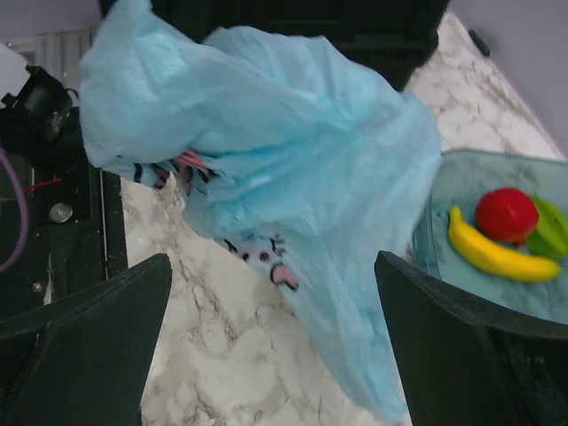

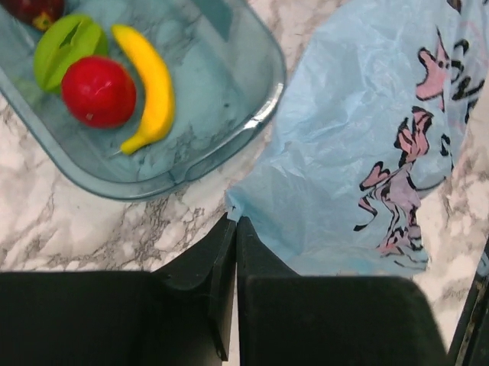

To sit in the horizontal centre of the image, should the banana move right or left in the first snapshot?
left
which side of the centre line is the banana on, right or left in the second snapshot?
left
